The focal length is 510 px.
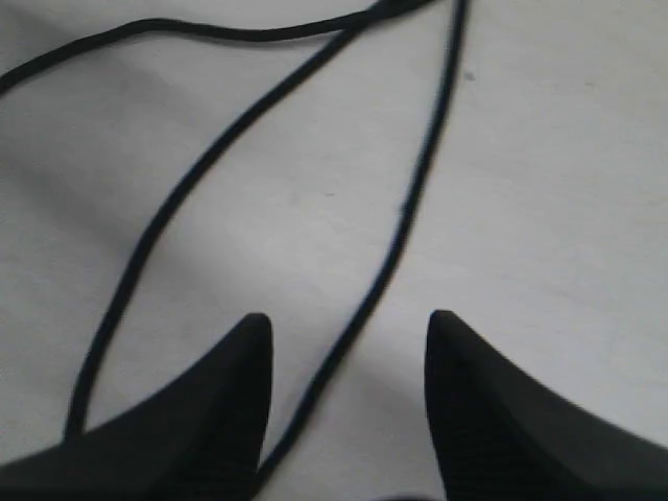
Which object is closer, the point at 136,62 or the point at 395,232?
the point at 395,232

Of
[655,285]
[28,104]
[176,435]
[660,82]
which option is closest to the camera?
[176,435]

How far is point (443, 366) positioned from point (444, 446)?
0.053 ft

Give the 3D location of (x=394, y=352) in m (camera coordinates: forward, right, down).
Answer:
(0.241, 0.029, 0.057)

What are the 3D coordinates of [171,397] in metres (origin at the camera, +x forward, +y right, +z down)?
(0.079, -0.024, 0.025)

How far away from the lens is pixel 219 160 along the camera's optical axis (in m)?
0.27

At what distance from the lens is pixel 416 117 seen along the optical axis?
267mm

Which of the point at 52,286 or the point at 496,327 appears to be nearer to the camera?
the point at 496,327

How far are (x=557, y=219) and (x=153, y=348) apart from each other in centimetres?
20.5

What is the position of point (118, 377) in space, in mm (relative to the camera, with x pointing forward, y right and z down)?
(250, -103, 71)

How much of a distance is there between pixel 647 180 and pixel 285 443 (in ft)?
0.69

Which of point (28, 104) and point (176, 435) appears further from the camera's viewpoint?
point (28, 104)

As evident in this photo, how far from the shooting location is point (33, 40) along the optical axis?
29.7 centimetres

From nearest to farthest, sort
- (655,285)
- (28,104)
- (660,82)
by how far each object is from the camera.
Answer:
1. (655,285)
2. (660,82)
3. (28,104)

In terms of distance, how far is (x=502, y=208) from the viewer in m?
0.25

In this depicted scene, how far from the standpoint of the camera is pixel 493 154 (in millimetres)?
259

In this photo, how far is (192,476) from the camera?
0.06 metres

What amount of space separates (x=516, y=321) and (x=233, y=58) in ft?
0.66

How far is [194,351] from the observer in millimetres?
250

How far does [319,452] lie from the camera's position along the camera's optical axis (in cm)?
23.4

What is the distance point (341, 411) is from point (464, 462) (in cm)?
15.3

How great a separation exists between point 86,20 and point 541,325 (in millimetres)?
294

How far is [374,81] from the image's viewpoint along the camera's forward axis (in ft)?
0.90
